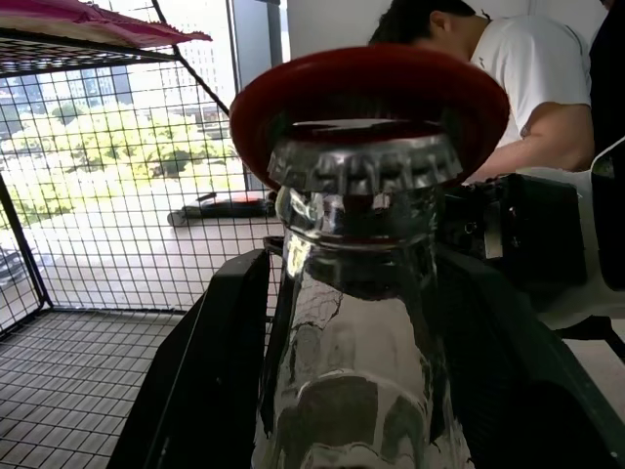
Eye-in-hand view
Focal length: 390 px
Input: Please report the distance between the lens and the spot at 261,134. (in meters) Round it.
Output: 0.07 m.
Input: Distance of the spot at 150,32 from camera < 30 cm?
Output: Yes.
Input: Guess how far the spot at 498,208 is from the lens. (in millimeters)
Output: 140 mm.
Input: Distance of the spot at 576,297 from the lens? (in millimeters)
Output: 138 mm.
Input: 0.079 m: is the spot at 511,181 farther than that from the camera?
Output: Yes.
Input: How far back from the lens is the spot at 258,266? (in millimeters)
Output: 86 mm.
